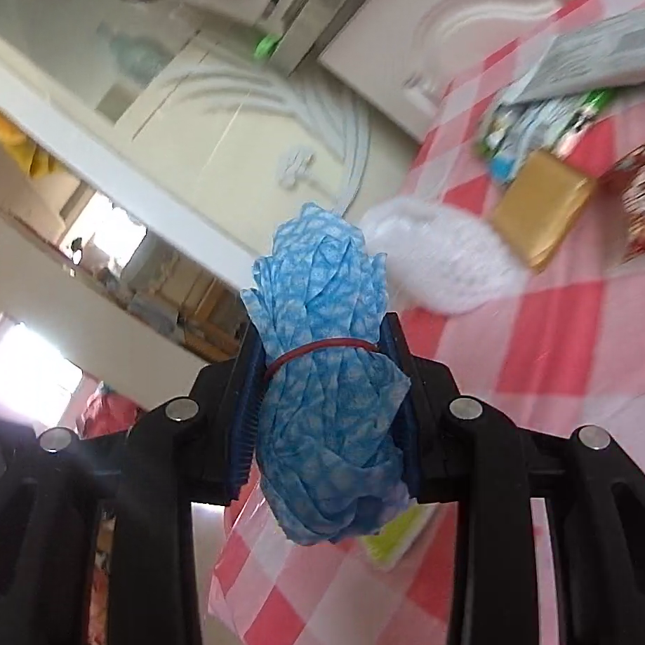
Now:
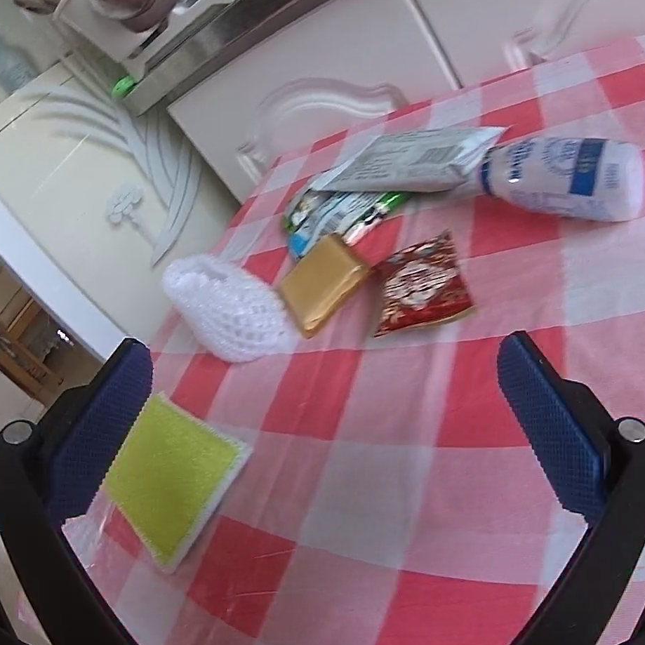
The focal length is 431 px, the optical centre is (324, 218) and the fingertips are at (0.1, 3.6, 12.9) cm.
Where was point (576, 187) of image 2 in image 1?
out of view
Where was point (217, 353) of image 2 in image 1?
[433, 306]
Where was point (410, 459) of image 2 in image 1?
out of view
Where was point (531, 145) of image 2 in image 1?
out of view
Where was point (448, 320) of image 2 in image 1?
out of view
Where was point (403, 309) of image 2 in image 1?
out of view
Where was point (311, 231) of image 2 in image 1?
[515, 150]
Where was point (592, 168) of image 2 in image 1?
out of view
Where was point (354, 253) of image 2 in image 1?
[572, 166]
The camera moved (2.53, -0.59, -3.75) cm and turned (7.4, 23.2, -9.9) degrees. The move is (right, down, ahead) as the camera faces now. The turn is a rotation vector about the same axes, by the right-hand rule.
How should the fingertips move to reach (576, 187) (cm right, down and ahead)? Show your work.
In image 1: out of view, so can't triangulate
Depth ≈ 18.5 cm
Right of the camera ≈ 12.4 cm
Down from the camera ≈ -1.5 cm
Offset = (right, down, depth) − fingertips = (12.4, -1.5, 18.5) − (0.1, 3.6, 12.9) = (12.3, -5.1, 5.6) cm
Between the fingers? no
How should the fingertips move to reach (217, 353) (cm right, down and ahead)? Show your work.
In image 1: (433, 306)
Lens distortion: too large to triangulate
Depth ≈ 28.4 cm
Right of the camera ≈ -7.4 cm
Down from the camera ≈ 9.4 cm
Offset = (right, down, depth) − fingertips = (-7.4, 9.4, 28.4) − (0.1, 3.6, 12.9) = (-7.5, 5.8, 15.5) cm
Between the fingers? no
